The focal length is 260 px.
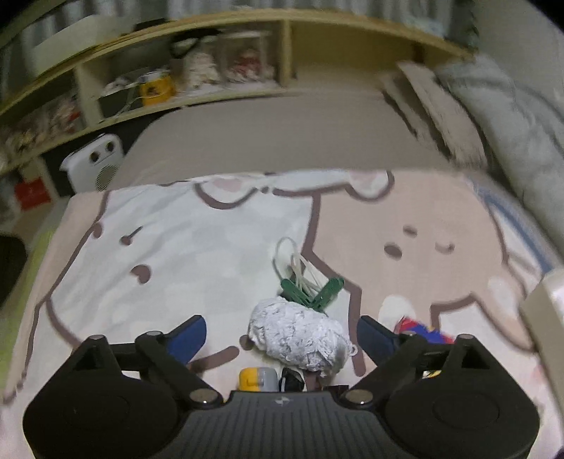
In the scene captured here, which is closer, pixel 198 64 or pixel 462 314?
pixel 462 314

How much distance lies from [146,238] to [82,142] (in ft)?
2.628

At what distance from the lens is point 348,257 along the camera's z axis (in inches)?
11.04

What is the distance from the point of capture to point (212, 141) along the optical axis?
0.506 m

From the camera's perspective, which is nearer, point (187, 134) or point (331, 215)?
point (331, 215)

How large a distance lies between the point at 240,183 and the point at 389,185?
22.3cm

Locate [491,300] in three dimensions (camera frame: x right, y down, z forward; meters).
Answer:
(0.252, 0.052, 0.238)

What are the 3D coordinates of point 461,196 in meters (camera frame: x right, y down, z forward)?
(0.300, -0.101, 0.354)

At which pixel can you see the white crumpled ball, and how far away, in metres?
(298, 335), 0.180 metres

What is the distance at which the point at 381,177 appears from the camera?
0.373m

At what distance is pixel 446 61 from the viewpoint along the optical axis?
0.711 metres

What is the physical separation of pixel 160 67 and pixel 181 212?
81.6 centimetres

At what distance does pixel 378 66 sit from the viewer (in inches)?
34.12

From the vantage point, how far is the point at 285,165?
437mm

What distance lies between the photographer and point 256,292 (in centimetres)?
25.0

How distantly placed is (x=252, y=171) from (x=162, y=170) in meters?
0.171

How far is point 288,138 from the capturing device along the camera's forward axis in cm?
51.5

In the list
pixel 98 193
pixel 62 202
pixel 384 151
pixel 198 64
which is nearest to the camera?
pixel 98 193
